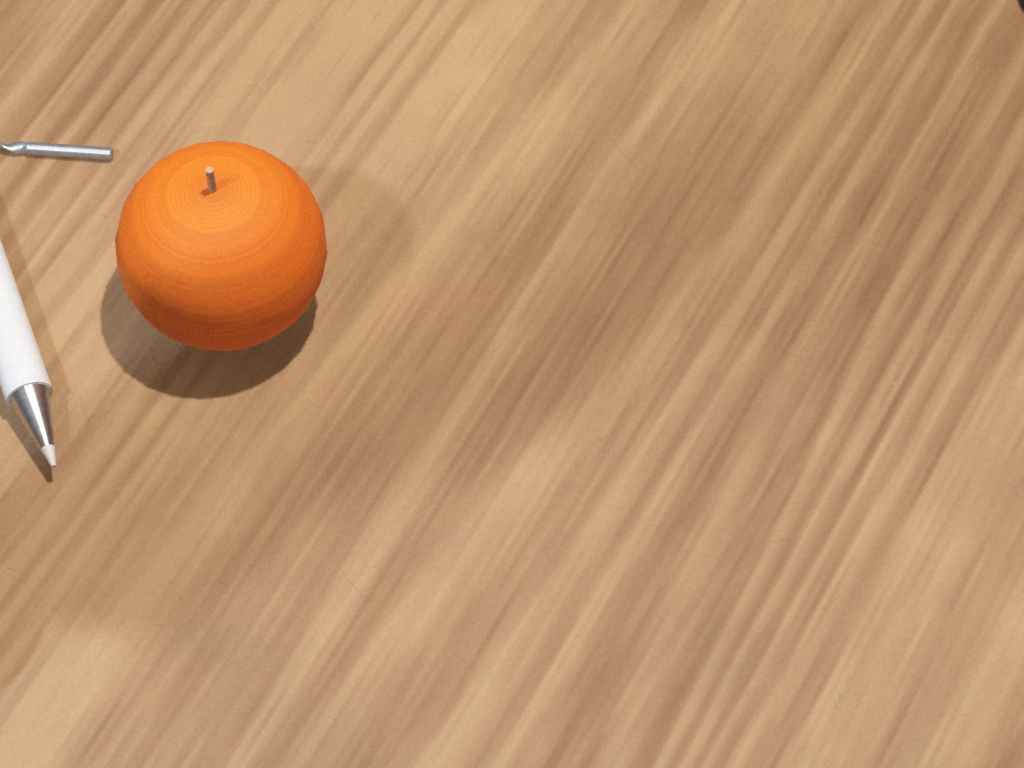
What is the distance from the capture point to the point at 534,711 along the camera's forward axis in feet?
2.861

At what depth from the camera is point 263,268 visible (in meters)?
0.896

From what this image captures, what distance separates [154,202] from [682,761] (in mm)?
230

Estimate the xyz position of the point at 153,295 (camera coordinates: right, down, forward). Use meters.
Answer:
(-0.108, -0.027, 0.902)

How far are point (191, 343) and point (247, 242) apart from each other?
0.041 metres

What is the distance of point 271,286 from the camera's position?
0.900 meters

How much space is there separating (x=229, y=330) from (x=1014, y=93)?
27.7 cm

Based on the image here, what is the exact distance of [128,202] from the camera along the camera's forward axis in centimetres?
91.2

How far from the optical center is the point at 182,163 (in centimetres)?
90.7

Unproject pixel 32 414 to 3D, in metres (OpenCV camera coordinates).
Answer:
(-0.146, 0.009, 0.913)

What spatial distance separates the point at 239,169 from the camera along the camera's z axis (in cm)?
90.4

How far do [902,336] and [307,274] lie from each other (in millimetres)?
188

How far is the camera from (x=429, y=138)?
3.222 ft

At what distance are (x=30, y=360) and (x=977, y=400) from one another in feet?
0.960

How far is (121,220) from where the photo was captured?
912mm

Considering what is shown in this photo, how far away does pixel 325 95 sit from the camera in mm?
992

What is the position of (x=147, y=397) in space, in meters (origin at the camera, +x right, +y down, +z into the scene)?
(-0.113, 0.004, 0.930)

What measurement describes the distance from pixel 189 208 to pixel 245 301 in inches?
1.28
